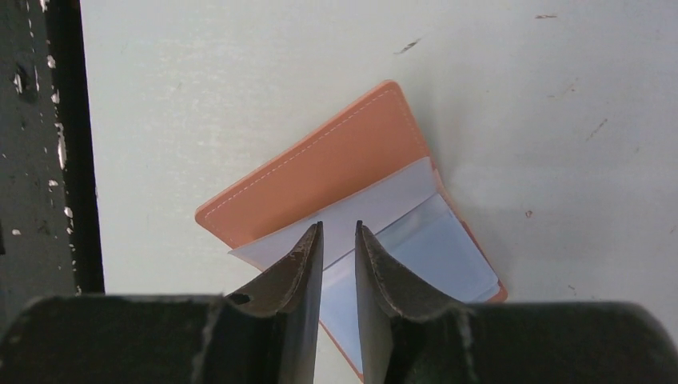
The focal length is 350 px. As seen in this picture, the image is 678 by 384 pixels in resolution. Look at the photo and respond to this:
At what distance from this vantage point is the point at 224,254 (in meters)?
0.20

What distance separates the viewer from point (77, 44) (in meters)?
0.18

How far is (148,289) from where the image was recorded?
207mm

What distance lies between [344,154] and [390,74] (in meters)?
0.05

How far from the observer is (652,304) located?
0.695 feet

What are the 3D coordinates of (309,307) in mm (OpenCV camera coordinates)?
(-8, 29, 88)

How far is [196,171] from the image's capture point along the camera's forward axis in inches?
7.54

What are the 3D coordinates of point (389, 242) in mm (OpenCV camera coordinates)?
(27, 28, 197)

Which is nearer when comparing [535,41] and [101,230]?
[535,41]

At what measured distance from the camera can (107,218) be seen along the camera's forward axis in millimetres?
197

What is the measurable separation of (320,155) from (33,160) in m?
0.16

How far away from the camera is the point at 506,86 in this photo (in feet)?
0.60

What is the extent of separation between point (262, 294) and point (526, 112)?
0.570ft

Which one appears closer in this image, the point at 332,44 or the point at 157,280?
the point at 332,44

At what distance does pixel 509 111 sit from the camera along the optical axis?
0.609ft

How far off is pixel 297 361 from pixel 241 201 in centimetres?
11.1

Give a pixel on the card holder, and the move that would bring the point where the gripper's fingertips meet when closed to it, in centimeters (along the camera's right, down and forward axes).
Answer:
[336,159], offset (-0.1, -3.2, 1.4)
